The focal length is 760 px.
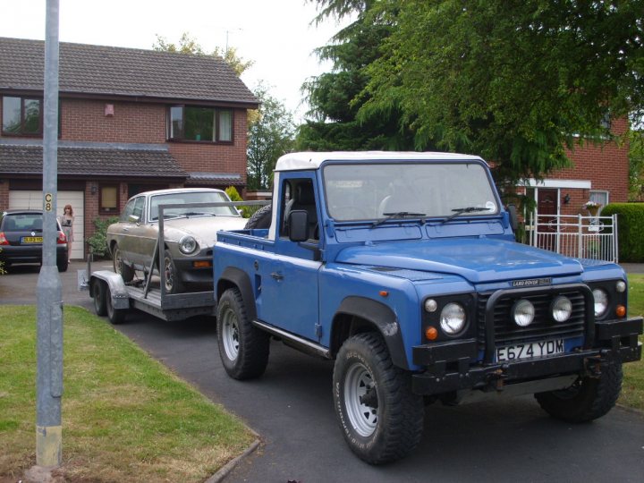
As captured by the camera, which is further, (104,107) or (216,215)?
(104,107)

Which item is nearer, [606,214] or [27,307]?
[27,307]

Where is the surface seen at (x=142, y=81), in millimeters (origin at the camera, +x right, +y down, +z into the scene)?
(-6418, -5714, 27109)

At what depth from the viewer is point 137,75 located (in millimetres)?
27516

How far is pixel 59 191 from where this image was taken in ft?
79.2

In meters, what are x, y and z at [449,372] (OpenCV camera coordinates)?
(0.80, 0.83, 4.78)

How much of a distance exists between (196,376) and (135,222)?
443 centimetres

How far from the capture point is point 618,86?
9180 millimetres

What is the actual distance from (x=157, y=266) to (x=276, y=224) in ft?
14.9

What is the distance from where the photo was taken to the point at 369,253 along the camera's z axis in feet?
19.1

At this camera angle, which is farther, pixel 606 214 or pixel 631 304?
pixel 606 214

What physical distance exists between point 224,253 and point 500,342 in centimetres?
371

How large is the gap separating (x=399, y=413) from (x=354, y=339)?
26.0 inches

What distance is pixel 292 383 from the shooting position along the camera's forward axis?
7.72 m

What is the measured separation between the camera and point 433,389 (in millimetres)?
4715

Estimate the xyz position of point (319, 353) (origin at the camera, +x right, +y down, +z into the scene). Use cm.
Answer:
(-2, 90, 605)

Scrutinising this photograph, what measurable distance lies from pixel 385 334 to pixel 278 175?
8.63 ft

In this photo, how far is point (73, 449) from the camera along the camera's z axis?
5297mm

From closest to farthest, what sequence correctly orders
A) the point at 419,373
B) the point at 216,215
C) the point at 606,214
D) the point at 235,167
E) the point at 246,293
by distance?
the point at 419,373, the point at 246,293, the point at 216,215, the point at 606,214, the point at 235,167

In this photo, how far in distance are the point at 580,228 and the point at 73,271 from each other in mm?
13402

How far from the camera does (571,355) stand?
5137mm

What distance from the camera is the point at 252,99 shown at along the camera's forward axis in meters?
28.0

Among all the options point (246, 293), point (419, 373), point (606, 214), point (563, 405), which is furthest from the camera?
point (606, 214)
